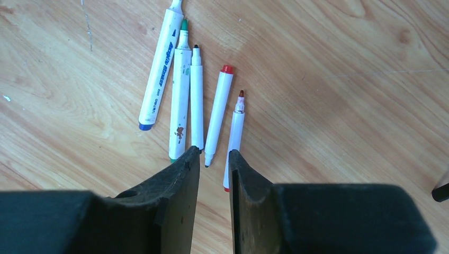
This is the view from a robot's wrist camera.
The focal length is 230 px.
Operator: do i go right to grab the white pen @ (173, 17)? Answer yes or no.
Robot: No
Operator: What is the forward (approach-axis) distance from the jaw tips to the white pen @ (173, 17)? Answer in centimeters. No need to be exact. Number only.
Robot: 7
